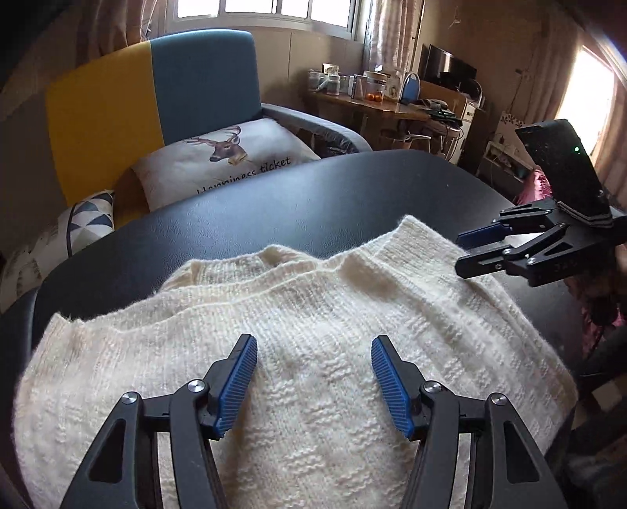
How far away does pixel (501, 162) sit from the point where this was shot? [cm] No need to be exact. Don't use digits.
One hundred sixty-three centimetres.
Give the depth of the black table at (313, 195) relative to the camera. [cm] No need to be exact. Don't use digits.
Thirty centimetres.
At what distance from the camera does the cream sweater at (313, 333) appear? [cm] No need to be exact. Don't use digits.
Fourteen centimetres.
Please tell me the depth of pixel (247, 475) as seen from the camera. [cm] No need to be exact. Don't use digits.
Nine centimetres.
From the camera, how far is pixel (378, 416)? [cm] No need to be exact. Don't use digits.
Eleven centimetres.
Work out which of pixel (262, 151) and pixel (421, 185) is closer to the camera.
Pixel (421, 185).
